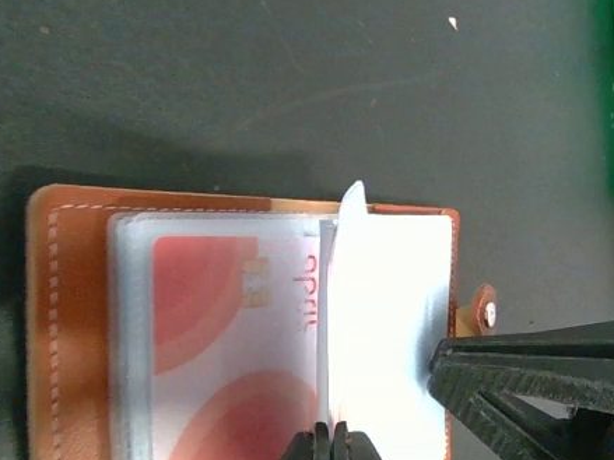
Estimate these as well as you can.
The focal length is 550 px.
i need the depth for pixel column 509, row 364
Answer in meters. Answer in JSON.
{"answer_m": 0.168}

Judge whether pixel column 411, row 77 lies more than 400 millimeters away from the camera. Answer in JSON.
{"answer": false}

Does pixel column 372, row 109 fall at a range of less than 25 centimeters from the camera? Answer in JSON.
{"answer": true}

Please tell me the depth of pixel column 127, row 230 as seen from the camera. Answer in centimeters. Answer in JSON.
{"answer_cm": 10.7}

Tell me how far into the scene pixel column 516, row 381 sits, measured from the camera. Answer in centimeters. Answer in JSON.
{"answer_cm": 16.5}

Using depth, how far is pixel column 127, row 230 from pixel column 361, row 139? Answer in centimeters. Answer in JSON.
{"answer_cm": 9.1}

